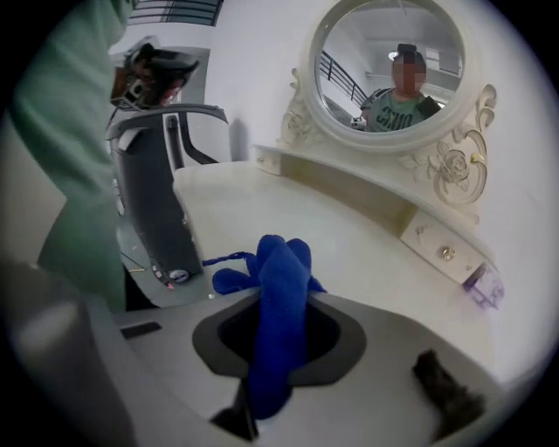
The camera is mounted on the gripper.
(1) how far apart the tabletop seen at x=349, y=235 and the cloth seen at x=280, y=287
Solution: 18.7 cm
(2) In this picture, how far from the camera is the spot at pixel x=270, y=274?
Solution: 8.8 cm
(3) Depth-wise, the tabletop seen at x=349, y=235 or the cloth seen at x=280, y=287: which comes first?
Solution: the cloth
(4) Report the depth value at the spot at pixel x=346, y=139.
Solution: 31.5 cm
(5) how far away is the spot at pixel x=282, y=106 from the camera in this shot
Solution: 48.4 cm
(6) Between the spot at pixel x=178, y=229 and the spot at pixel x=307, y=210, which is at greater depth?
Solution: the spot at pixel x=178, y=229
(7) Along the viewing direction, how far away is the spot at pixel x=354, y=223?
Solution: 25.3 cm
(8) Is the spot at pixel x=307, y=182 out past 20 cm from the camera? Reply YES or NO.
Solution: YES
